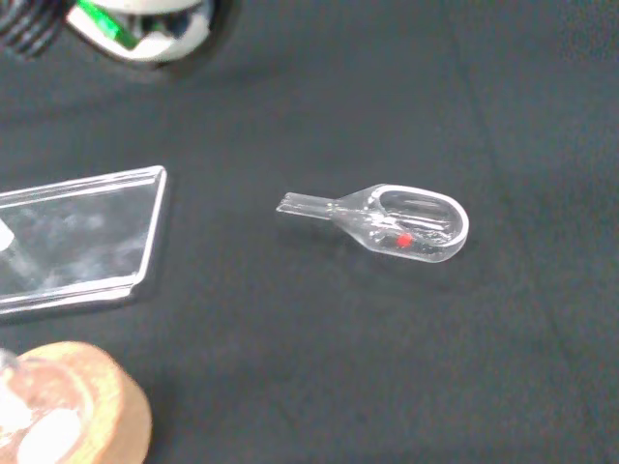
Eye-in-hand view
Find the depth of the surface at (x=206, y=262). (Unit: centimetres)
33.6 centimetres.

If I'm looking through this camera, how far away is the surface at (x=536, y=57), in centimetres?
39.7 centimetres.

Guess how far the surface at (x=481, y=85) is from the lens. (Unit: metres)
0.390 metres.

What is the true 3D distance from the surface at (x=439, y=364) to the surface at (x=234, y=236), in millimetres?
142 millimetres.

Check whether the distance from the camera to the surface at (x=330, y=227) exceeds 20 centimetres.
Yes.

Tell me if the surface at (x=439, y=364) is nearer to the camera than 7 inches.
No.

